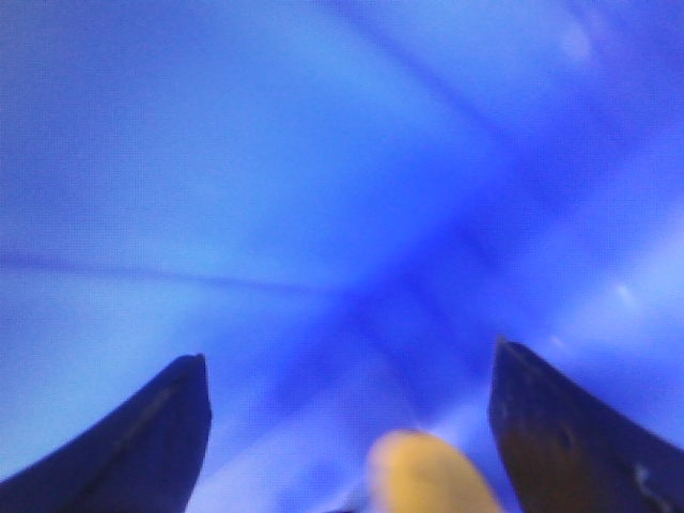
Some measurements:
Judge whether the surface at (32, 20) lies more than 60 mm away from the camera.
Yes.

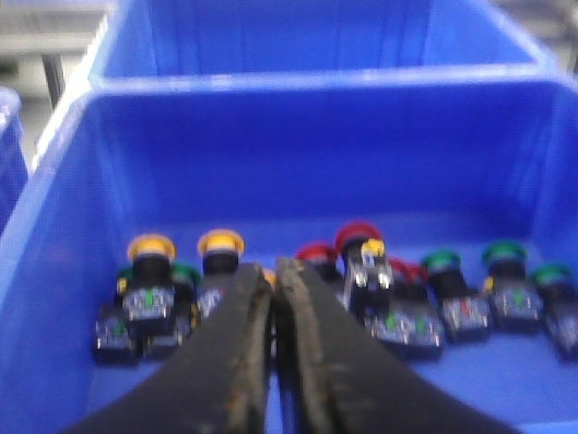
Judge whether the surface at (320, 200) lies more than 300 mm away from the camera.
Yes.

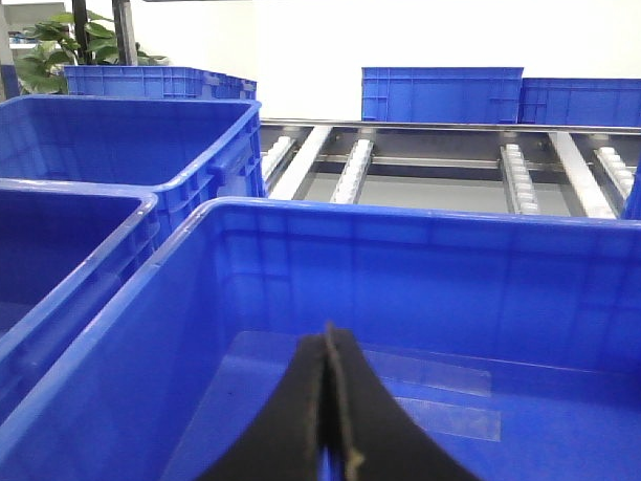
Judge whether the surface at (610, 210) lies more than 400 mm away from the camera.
Yes.

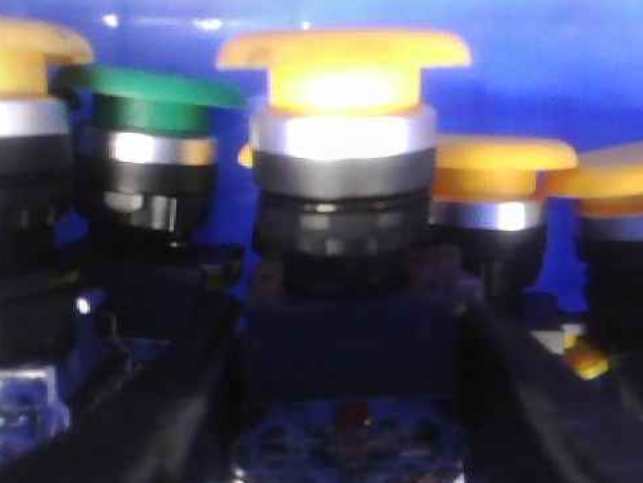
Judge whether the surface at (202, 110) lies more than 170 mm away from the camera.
No.

